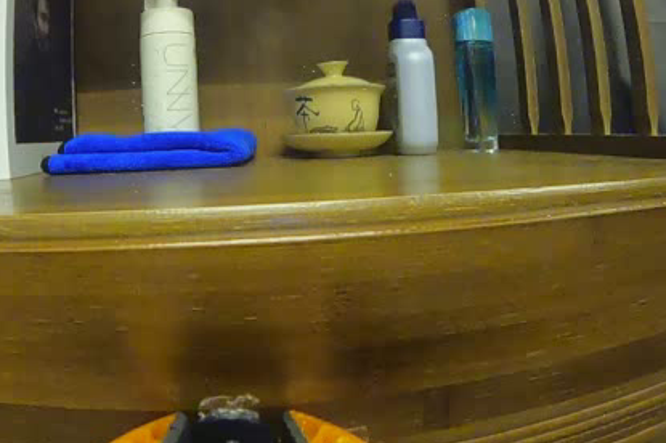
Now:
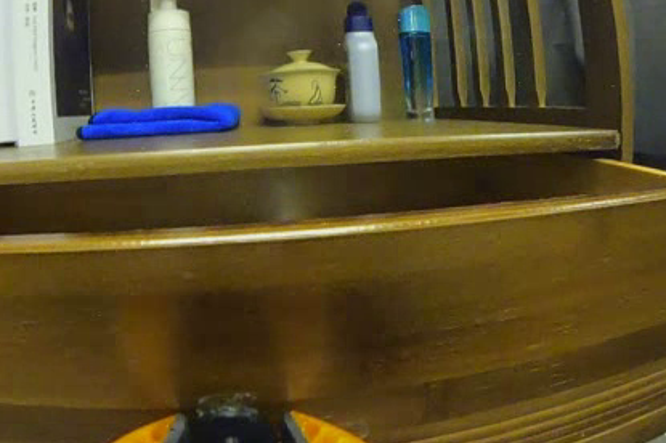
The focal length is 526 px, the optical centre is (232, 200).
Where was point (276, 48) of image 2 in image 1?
[303, 60]
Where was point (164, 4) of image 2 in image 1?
[161, 0]
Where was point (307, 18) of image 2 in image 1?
[337, 26]
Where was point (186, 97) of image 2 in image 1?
[188, 119]
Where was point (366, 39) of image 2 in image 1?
[418, 47]
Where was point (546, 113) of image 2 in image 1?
[660, 146]
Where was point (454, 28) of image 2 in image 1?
[524, 36]
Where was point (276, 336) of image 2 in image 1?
moved
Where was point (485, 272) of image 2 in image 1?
moved
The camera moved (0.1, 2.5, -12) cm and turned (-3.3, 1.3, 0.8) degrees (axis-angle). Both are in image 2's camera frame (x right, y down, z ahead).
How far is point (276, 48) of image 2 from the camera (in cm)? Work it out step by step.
Same point in image 1: (303, 60)
Lens distortion: too large to triangulate
Depth: about 60.1 cm
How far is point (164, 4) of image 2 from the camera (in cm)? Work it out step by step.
Same point in image 1: (161, 0)
Lens distortion: too large to triangulate
Depth: about 49.5 cm
